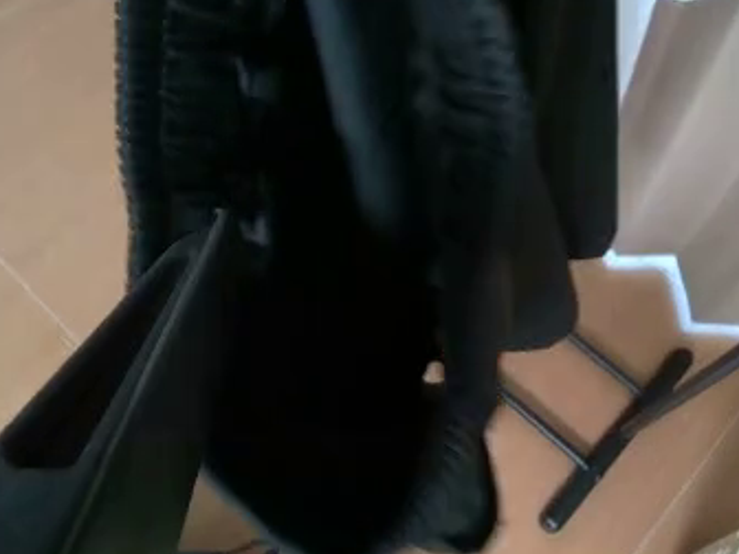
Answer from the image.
**Give me the range from the camera to point (601, 522). [metres] Answer in JSON.**
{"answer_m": 1.182}

**Give me the range from the camera to point (700, 9). [metres] Answer in JSON.**
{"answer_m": 0.772}

**Give me the range from the camera to point (45, 302). [metres] Answer in JSON.**
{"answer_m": 1.364}

**Give me the range from the camera to point (542, 440). [metres] Answer in JSON.**
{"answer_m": 1.240}

**Give me the range from the camera to point (577, 544). [metres] Answer in JSON.**
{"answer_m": 1.171}

**Give me the range from the camera to point (693, 535). [metres] Answer in JSON.**
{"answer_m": 1.165}

**For this image, determine the depth of point (625, 275). [metres] Answer in JSON.**
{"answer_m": 1.352}

